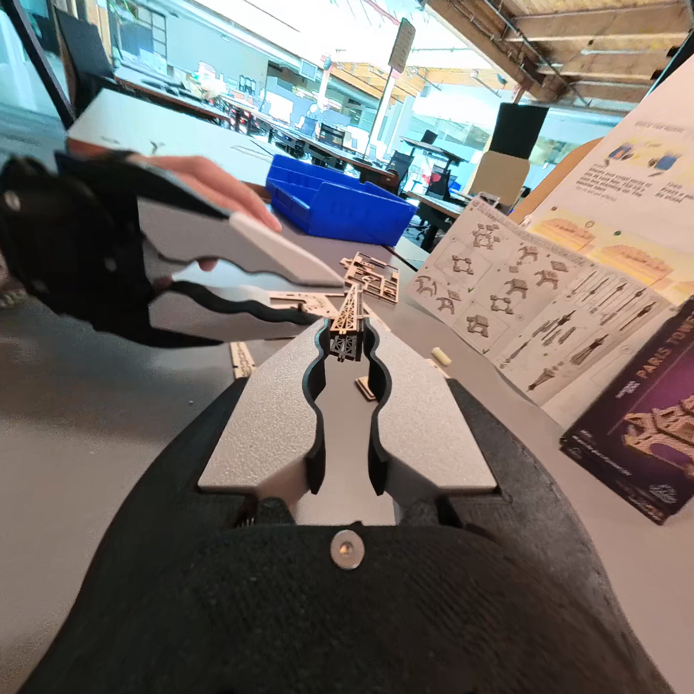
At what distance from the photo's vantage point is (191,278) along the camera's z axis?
12.71 inches

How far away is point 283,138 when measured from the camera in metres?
4.37

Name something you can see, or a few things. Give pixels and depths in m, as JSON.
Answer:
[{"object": "instruction sheet", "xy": [526, 292], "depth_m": 0.382}, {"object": "purple box", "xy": [638, 413], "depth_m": 0.276}, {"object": "tabletop", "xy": [75, 394], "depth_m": 0.178}, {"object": "blue bin", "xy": [338, 210], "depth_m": 0.576}]

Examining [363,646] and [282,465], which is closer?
[363,646]

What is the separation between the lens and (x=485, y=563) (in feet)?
0.16

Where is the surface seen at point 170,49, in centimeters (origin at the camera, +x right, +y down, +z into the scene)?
(-280.1, -471.3, 461.0)

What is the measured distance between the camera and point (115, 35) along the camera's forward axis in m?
4.20

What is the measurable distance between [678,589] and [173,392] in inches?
15.18

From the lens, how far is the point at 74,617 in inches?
1.78

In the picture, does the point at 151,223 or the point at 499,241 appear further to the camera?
the point at 499,241

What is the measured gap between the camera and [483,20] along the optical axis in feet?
15.73

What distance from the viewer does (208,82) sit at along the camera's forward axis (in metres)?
4.59

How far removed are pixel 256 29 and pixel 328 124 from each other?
6.533 feet

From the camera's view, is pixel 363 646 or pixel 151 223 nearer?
pixel 363 646

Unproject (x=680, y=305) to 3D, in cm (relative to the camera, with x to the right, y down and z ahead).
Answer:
(33.0, -4.1, 28.8)

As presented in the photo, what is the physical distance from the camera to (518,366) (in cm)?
36.5

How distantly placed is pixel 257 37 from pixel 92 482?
23.845ft

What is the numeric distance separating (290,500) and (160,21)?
7223 millimetres
